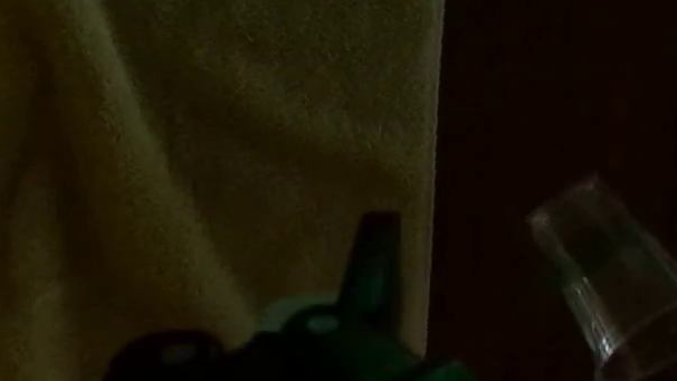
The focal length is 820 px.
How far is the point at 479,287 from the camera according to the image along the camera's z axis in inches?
20.73

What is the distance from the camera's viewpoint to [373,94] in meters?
0.50

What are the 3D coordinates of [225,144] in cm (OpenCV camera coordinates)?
(-6.5, -2.8, 50.0)

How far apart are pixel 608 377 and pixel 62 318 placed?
32.2 centimetres

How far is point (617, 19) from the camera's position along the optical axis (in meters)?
0.51

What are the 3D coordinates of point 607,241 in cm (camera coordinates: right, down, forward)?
(16.1, 3.2, 47.8)

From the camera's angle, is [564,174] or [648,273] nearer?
[648,273]

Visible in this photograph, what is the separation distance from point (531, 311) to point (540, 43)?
175 millimetres

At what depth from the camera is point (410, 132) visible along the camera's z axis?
1.658 ft

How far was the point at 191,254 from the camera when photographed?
500 mm

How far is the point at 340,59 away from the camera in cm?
49.7

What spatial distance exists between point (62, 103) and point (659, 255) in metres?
0.36

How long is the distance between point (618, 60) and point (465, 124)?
0.11 meters

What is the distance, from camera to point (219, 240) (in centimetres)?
50.8

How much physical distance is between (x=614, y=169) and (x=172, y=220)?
0.28 metres

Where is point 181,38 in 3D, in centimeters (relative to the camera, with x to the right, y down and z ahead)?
(-8.9, -8.9, 49.0)

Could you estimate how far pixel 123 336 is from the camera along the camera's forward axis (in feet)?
1.67

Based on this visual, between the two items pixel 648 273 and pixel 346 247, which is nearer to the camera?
pixel 648 273

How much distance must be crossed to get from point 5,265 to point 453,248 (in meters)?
0.26

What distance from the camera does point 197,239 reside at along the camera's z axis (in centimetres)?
50.2
